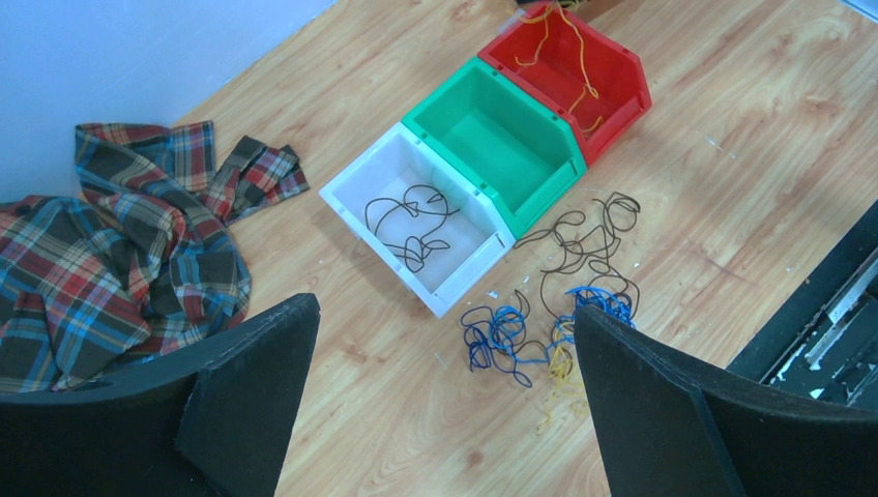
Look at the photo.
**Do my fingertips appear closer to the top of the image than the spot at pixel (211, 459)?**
yes

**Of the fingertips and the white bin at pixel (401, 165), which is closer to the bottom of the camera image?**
the fingertips

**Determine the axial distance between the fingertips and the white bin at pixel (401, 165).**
13.6 inches

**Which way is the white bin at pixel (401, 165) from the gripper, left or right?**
left

